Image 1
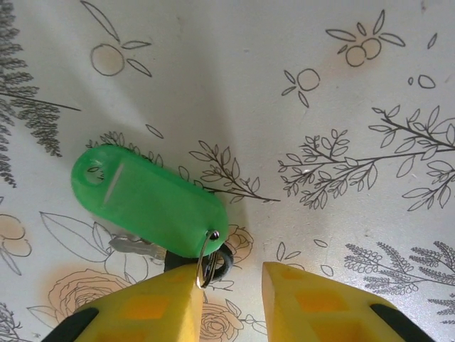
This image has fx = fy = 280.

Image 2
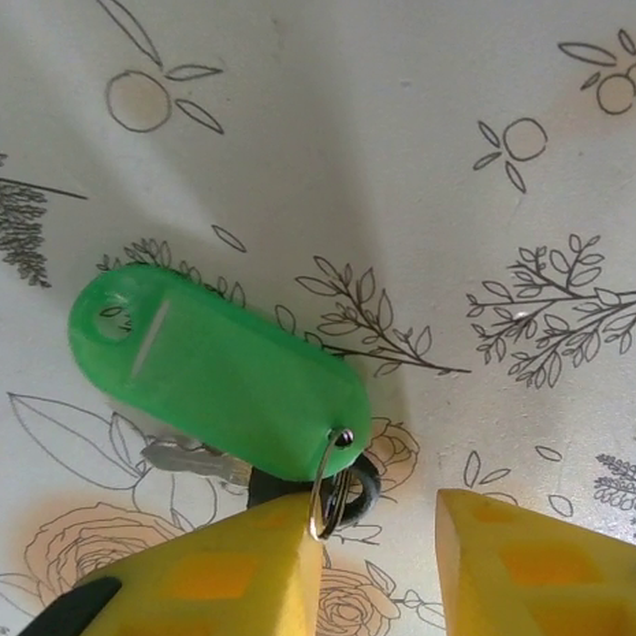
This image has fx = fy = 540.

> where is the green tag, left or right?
left
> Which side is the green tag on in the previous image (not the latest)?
left
